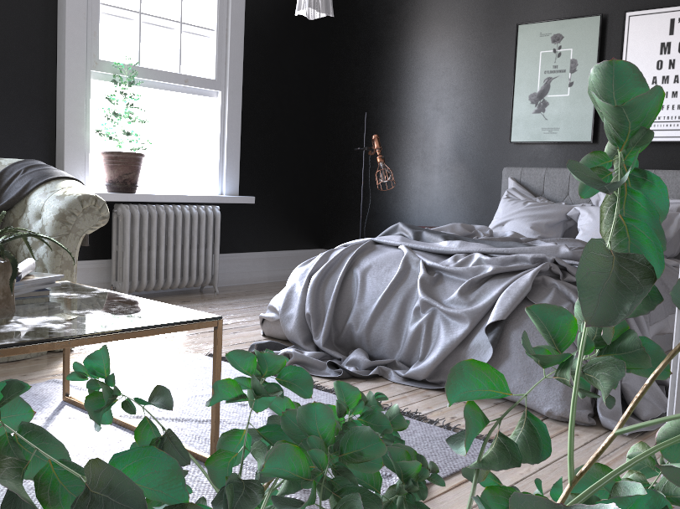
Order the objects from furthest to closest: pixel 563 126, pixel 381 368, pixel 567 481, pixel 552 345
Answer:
pixel 563 126 → pixel 381 368 → pixel 567 481 → pixel 552 345

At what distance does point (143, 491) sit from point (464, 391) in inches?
6.2

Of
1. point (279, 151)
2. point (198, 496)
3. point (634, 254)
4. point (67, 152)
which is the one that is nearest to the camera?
point (634, 254)

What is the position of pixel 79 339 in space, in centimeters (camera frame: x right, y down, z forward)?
(-80, 26, 227)

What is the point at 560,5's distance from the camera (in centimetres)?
652

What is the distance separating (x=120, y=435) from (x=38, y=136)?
364cm

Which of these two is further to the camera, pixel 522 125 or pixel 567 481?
pixel 522 125

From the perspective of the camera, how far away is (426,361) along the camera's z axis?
399 cm

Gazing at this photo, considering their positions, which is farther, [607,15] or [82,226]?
[607,15]

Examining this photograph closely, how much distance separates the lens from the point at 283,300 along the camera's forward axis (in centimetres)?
475

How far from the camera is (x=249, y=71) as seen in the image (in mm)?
7450

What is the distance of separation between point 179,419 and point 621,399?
2.27 m

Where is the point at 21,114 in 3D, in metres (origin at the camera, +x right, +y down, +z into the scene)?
(-2.47, -1.09, 5.76)

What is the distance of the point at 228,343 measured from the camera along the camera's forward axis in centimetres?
483

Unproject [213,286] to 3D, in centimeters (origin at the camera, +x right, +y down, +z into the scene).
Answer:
(-118, 30, 692)

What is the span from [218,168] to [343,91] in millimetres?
1882

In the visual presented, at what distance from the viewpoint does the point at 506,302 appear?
3.83 m

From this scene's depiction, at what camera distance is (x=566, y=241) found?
5.37 m

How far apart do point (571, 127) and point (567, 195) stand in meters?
0.60

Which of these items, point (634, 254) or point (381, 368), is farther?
point (381, 368)

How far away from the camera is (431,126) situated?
7.46 metres

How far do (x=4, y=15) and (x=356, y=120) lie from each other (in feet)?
12.2

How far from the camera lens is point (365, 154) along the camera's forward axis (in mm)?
8032
